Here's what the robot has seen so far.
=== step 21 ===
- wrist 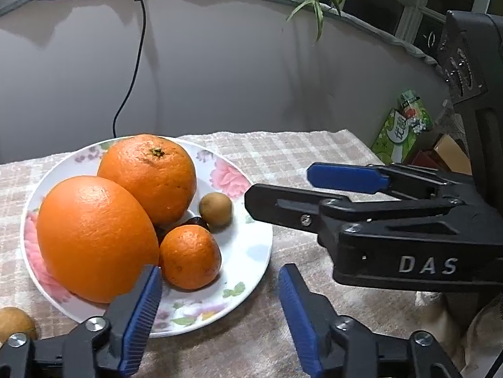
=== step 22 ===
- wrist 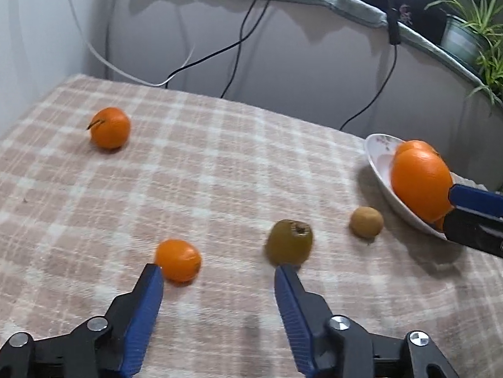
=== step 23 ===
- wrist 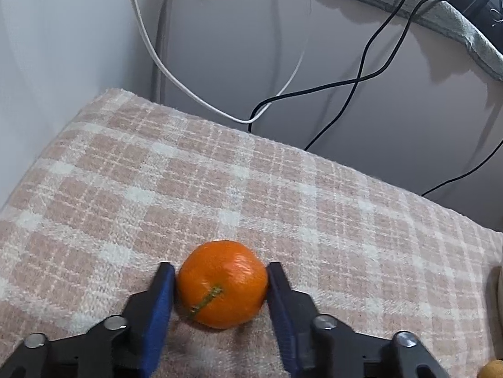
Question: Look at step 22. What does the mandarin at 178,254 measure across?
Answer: 28 mm

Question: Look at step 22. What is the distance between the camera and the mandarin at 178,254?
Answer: Estimated at 154 mm.

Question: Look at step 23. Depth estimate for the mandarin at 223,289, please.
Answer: It's roughly 99 mm from the lens.

